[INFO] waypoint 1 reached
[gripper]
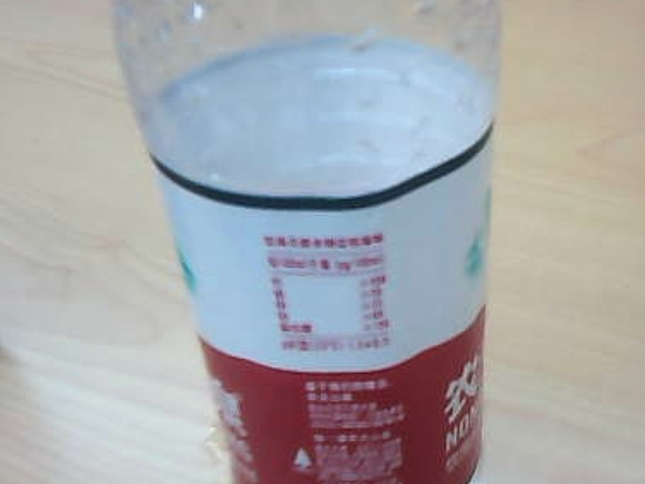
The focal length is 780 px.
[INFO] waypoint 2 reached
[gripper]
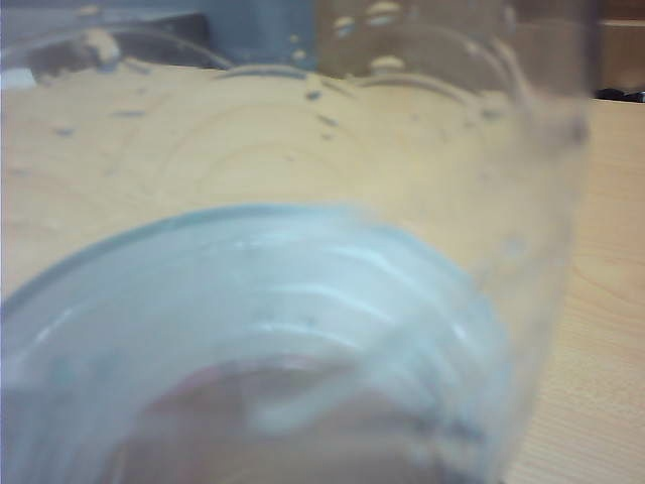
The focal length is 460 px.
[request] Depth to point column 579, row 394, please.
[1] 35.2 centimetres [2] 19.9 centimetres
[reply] [2] 19.9 centimetres
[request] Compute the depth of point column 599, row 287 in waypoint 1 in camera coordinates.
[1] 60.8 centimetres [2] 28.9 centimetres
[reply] [2] 28.9 centimetres
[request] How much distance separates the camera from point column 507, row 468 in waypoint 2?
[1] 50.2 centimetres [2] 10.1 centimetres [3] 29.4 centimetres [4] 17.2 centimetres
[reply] [4] 17.2 centimetres
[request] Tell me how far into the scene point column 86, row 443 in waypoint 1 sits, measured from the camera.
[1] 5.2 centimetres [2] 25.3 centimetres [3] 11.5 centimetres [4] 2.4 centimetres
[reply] [2] 25.3 centimetres
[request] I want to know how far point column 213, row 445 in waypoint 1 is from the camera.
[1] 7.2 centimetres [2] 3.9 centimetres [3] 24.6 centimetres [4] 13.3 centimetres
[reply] [3] 24.6 centimetres
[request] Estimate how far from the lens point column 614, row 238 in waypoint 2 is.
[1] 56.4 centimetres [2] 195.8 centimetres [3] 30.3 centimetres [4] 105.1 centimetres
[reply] [3] 30.3 centimetres
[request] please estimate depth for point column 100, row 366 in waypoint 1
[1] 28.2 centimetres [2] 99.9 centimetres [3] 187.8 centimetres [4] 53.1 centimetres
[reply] [1] 28.2 centimetres
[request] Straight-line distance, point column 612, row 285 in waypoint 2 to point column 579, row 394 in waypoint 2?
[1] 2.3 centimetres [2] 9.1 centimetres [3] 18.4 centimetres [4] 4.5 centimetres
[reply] [2] 9.1 centimetres
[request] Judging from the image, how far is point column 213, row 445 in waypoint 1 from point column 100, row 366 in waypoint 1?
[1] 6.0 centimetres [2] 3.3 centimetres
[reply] [1] 6.0 centimetres
